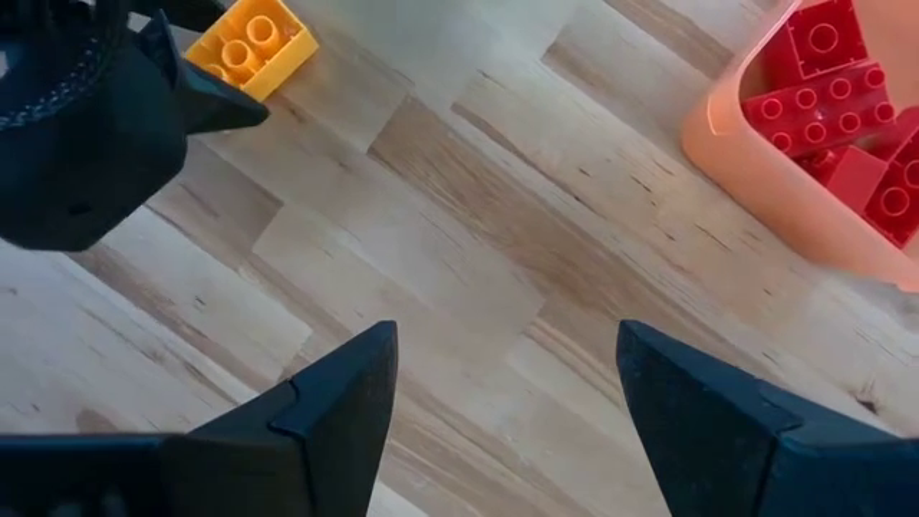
Q: Was the camera aimed too far right to have the red block at pixel (814,48) centred?
A: no
Q: Looking at a transparency of this image from its reverse side, is the red block at pixel (814,48) to the left or right?
A: left
